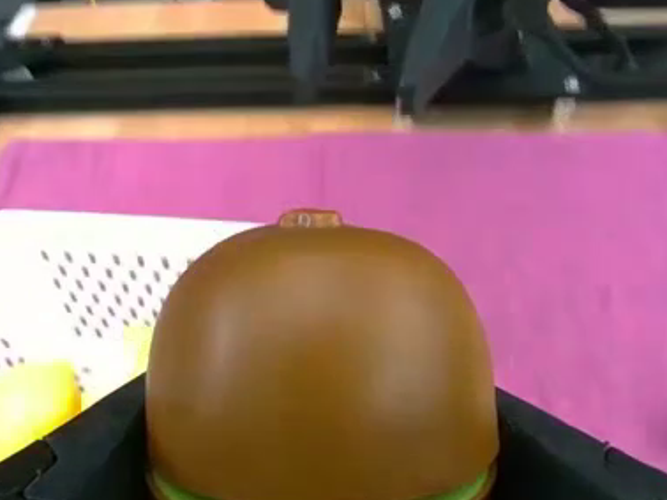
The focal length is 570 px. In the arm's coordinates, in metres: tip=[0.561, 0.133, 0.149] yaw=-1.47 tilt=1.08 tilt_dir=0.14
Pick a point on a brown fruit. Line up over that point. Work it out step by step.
Brown fruit: pixel (314, 371)
Going straight down, the gripper lands at: (308, 397)
Offset right in the picture ≈ 0.000 m
Offset up in the picture ≈ -0.020 m, after correcting for the viewing angle (in raw pixels, the point is above the landing spot)
Picture right, in the arm's axes = (cos(yaw), sin(yaw)) = (cos(-1.47), sin(-1.47)) = (0.101, -0.995)
Picture up, in the arm's axes = (-sin(yaw), cos(yaw)) = (0.995, 0.101)
Move = offset right × picture right + offset up × picture up = 0.000 × (0.101, -0.995) + (-0.020) × (0.995, 0.101) = (-0.020, -0.002) m
Target = tip + move = (0.561, 0.133) + (-0.020, -0.002) = (0.541, 0.131) m
Length of the move = √((-0.020)² + (-0.002)²) = 0.02010 m
Lined up to begin with (within 0.02 m)? 0.02010 ≥ 0.02, so no
